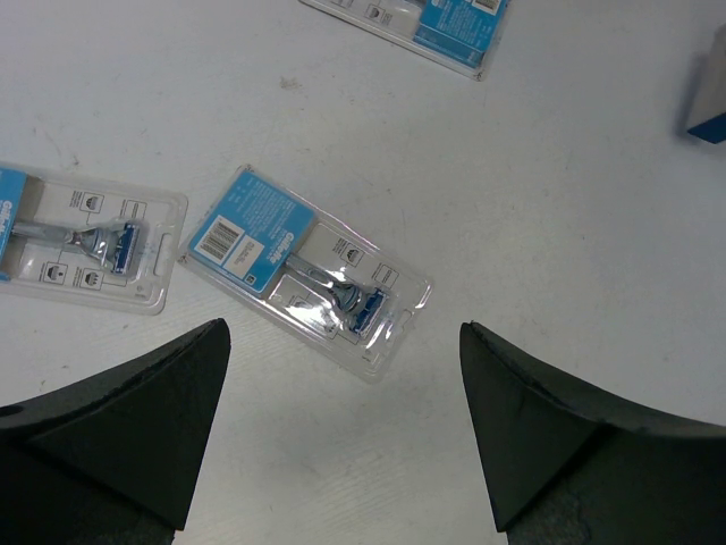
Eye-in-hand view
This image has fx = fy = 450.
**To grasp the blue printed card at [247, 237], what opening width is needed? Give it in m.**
0.070

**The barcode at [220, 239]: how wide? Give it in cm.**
3.1

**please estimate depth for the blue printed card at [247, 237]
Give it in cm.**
35.2

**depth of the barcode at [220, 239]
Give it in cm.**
34.9

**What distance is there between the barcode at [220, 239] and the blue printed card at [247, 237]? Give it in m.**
0.021

